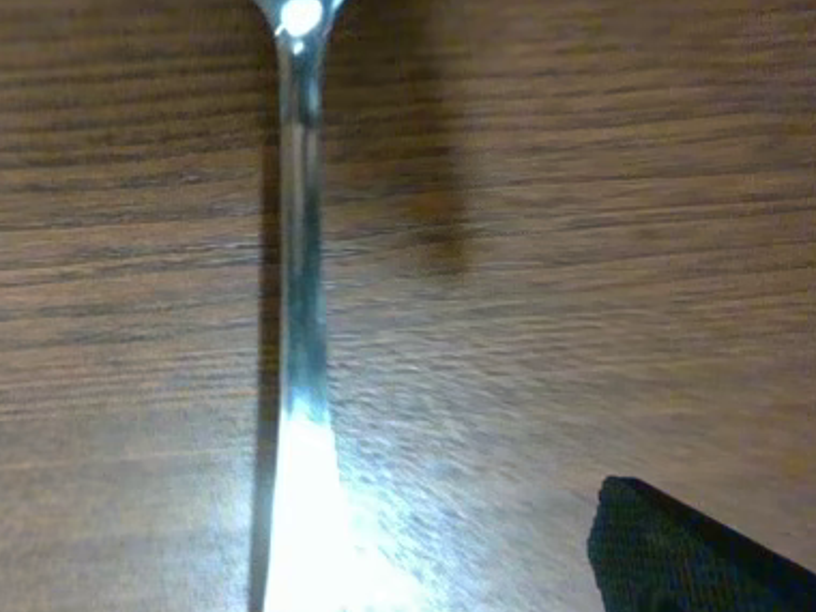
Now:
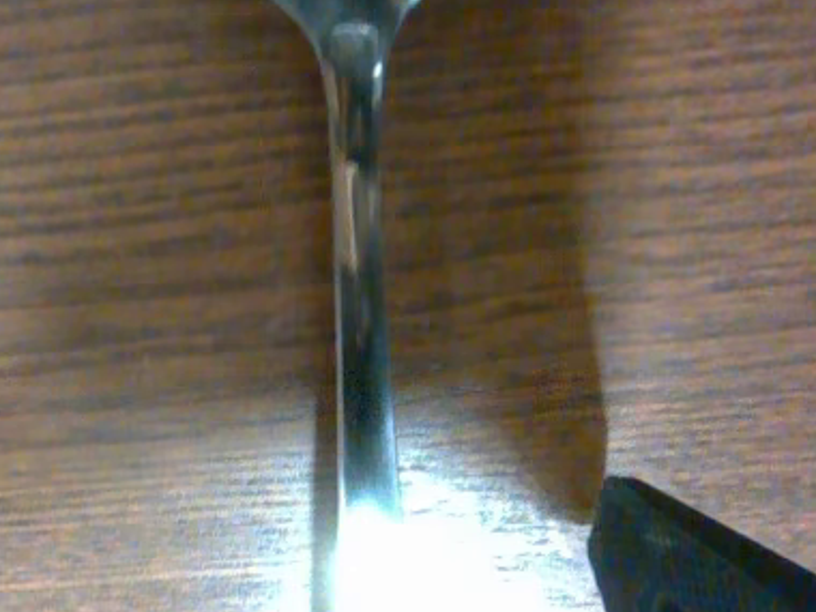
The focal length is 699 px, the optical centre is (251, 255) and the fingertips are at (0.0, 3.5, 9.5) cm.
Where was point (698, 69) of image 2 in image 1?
[557, 56]
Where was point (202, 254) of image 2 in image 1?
[175, 186]
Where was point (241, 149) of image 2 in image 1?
[208, 104]
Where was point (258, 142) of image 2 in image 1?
[223, 99]
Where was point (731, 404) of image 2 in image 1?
[580, 317]
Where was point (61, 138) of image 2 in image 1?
[62, 89]
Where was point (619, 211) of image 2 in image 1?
[497, 163]
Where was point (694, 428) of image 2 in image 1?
[553, 335]
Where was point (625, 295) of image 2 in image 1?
[502, 230]
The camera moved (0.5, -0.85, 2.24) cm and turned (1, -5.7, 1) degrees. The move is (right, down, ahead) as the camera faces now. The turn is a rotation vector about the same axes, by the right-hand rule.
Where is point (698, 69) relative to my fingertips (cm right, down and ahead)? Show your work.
Same point in image 1: (557, 56)
Lens distortion: small
With the camera's turn undone = (557, 56) rotated by (-1, 5.7, -1) degrees = (638, 53)
Parallax in x = 638 - 698 = -60 px
Pixels from centre = 638 - 251 = 387 px
Depth = (focal length · move right - pixels from centre · move ahead) / parallax = (699 · 0.5 - 387 · 2.24) / (-60) = (349.5 - 866.88) / (-60) = -517.38 / (-60) = 8.6 cm
Right of the camera = (x - centre x) · depth / focal length = (698 - 251) · 8.6 / 699 = 5.5 cm
Down from the camera = (y - centre y) · depth / focal length = (69 - 255) · 8.6 / 699 = -2.3 cm
From the fingertips = (right, down, depth) - fingertips = (5.5, -2.3, 8.6) - (0.0, 3.5, 9.5) = (5.5, -5.8, -0.9) cm
Between the fingers? no
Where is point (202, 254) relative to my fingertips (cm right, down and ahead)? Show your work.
Same point in image 1: (175, 186)
Lens distortion: small
With the camera's turn undone = (175, 186) rotated by (-1, 5.7, -1) degrees = (244, 199)
Parallax in y = 199 - 254 = -55 px
Pixels from centre = 199 - 255 = -56 px
Depth = (focal length · move down - pixels from centre · move ahead) / parallax = (699 · (-0.85) - (-56) · 2.24) / (-55) = (-594.15 - (-125.44)) / (-55) = -468.71 / (-55) = 8.5 cm
Right of the camera = (x - centre x) · depth / focal length = (202 - 251) · 8.5 / 699 = -0.6 cm
Down from the camera = (y - centre y) · depth / focal length = (254 - 255) · 8.5 / 699 = 0.0 cm
From the fingertips = (right, down, depth) - fingertips = (-0.6, 0.0, 8.5) - (0.0, 3.5, 9.5) = (-0.6, -3.5, -1.0) cm
Between the fingers? no
